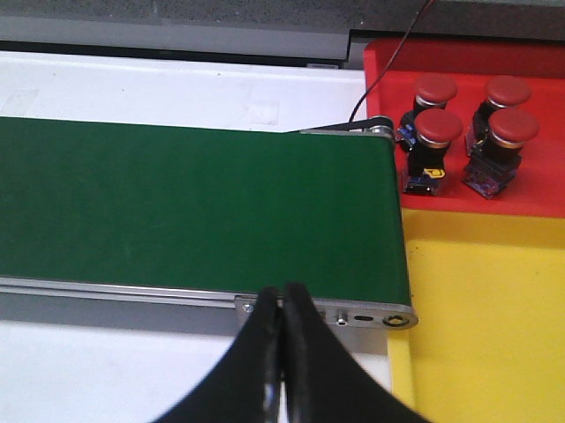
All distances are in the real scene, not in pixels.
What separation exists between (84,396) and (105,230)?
11.4cm

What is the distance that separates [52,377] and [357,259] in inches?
9.00

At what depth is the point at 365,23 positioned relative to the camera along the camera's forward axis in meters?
0.48

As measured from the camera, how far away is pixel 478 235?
0.36m

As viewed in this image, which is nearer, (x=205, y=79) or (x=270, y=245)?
(x=270, y=245)

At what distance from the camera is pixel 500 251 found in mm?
364

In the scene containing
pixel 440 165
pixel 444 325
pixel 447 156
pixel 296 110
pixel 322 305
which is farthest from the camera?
pixel 296 110

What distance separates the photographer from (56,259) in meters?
0.29

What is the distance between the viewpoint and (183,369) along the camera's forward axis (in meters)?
0.31

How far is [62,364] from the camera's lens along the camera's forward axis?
0.31 meters

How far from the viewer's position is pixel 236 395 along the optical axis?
67mm

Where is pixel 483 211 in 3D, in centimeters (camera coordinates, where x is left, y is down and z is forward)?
(-16.4, 0.8, 35.2)

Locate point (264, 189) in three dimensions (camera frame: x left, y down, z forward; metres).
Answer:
(0.011, -0.009, 0.323)

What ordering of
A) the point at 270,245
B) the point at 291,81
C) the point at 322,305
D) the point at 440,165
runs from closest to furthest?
the point at 322,305
the point at 270,245
the point at 440,165
the point at 291,81

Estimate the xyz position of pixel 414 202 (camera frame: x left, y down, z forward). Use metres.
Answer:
(-0.112, 0.001, 0.361)

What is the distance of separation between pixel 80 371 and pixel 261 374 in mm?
289

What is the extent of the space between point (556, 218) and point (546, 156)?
0.374 feet

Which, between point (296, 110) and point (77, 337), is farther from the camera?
point (296, 110)

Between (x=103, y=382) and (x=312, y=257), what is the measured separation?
0.17m

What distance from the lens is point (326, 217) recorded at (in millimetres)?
307

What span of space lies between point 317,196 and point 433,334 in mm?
133

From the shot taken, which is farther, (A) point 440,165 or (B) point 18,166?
(A) point 440,165

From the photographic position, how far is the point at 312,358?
0.08 meters
